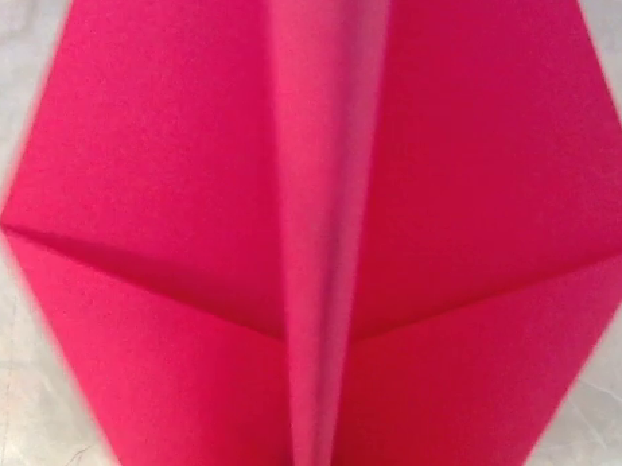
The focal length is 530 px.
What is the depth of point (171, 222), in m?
0.082
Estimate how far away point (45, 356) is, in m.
0.097
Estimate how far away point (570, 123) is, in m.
0.075
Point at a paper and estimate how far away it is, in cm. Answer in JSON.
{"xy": [329, 222], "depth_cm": 8.0}
